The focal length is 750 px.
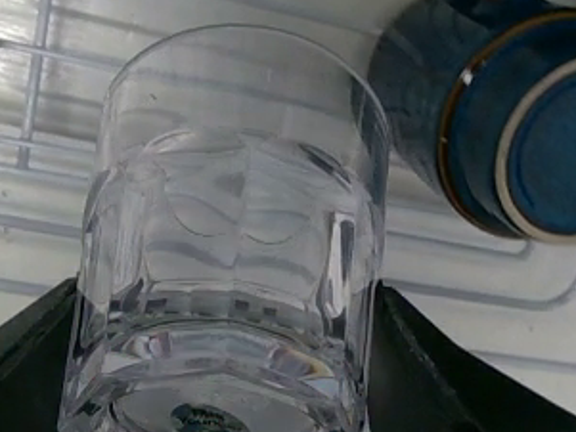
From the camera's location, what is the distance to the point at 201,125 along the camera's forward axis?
12.7 centimetres

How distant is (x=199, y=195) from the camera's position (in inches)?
4.74

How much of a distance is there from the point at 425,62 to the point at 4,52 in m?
0.144

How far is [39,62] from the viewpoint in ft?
0.832

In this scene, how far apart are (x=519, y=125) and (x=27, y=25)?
167mm

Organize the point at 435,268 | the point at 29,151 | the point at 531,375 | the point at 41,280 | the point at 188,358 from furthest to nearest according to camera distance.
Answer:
the point at 531,375, the point at 435,268, the point at 41,280, the point at 29,151, the point at 188,358

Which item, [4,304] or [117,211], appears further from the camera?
[4,304]

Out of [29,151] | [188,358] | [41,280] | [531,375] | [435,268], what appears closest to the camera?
[188,358]

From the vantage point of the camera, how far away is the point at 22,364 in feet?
0.325

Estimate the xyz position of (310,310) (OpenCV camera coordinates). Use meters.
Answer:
(0.004, 0.015, 0.118)

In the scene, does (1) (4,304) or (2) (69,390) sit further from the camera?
(1) (4,304)

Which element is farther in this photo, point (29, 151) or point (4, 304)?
point (4, 304)

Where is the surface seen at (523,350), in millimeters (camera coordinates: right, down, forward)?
(108, 62, 348)

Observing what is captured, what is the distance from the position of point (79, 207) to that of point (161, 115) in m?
0.165

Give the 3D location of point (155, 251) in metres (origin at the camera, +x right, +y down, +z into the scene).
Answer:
(-0.021, 0.006, 0.117)

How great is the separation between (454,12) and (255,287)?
0.134 metres

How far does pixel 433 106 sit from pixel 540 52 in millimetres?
31

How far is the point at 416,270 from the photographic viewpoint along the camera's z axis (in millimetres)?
320

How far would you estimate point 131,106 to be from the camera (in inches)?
5.28

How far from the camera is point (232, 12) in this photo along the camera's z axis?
0.260 meters

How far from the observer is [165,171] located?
0.123 meters

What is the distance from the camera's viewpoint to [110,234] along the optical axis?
0.122 meters

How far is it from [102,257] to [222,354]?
0.028m
